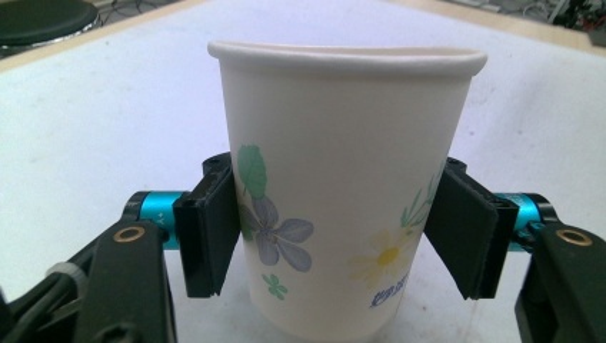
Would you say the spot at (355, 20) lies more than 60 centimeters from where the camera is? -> Nope
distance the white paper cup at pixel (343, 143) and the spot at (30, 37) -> 103.0 centimeters
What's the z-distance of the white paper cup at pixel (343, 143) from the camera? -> 5.4 centimeters
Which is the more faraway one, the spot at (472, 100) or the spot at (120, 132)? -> The spot at (472, 100)
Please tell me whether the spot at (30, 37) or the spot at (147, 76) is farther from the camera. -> The spot at (30, 37)
